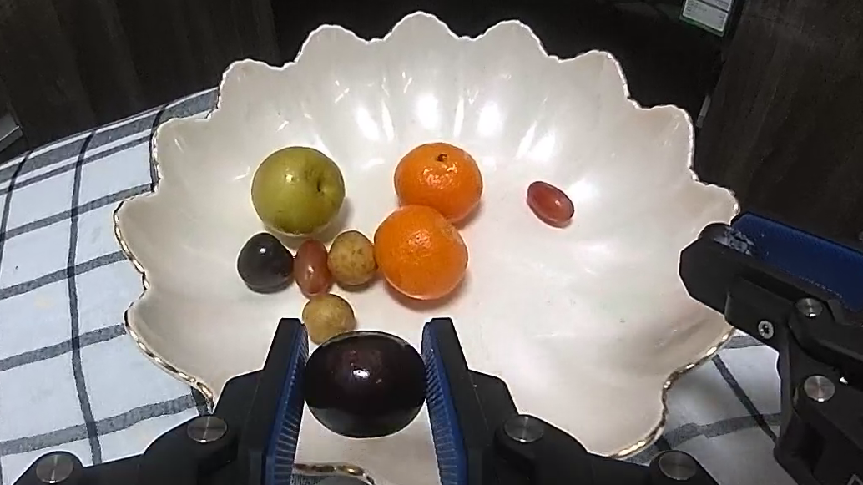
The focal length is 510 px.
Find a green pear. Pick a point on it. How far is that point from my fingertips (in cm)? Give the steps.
Where the fingertips would meet: at (361, 337), depth: about 13.1 cm
Green pear: at (297, 189), depth: about 25.2 cm
Ahead = object depth - fingertip depth = 25.2 - 13.1 = 12.1 cm
Right of the fingertips: about -3.2 cm
Down from the fingertips: about -4.2 cm
Distance = sqrt(ahead^2 + right^2 + down^2) = sqrt(12.1^2 + (-3.2)^2 + (-4.2)^2) = 13.2 cm
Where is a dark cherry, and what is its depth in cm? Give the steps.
Position in the image: (263, 262)
Opposite edges: (243, 247), (289, 286)
Apparent size = sqrt((289 - 243)^2 + (286 - 247)^2) = 60 px
True size: about 2.9 cm
Depth = focal length * true size / apparent size = 510 * 2.9 / 60 = 24.6 cm
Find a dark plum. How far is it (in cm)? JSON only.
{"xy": [365, 384], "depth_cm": 10.4}
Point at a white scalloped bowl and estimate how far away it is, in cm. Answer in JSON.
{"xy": [579, 386], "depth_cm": 19.7}
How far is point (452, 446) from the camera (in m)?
0.08
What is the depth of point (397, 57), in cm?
32.2
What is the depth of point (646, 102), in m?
0.45
